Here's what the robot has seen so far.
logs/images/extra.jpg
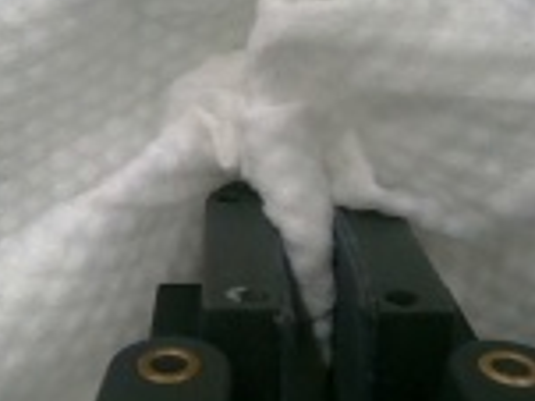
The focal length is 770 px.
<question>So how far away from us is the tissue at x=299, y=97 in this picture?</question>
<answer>9.4 cm</answer>
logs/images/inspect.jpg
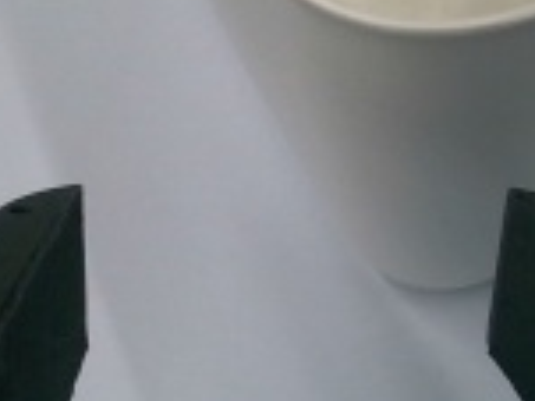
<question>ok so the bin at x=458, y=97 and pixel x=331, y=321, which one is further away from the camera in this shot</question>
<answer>Pixel x=331, y=321</answer>
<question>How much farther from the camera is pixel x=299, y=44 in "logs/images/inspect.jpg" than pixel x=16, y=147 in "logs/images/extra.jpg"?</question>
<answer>3.4 cm</answer>
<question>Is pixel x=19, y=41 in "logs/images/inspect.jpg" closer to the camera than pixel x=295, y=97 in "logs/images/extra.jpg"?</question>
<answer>No</answer>
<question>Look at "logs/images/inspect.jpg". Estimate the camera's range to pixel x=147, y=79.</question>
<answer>31.6 cm</answer>
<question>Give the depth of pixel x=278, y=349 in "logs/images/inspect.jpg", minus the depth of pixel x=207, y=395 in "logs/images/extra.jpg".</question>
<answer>19.1 cm</answer>
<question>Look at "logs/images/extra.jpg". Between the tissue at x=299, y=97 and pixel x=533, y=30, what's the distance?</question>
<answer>2.7 cm</answer>
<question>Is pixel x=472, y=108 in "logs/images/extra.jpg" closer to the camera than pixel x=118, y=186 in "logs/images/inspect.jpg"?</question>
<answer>Yes</answer>
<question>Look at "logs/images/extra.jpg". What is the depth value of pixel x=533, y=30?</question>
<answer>8.8 cm</answer>
